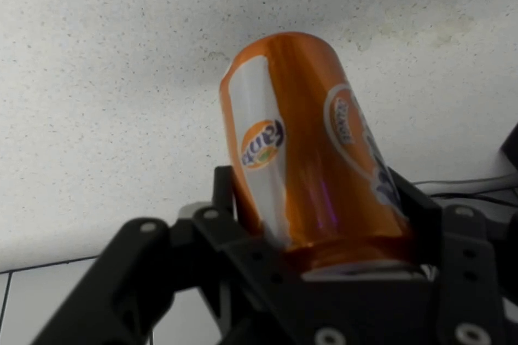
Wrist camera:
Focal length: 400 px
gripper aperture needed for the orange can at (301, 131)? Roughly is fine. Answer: 5 centimetres
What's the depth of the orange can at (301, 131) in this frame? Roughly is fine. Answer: 14 centimetres
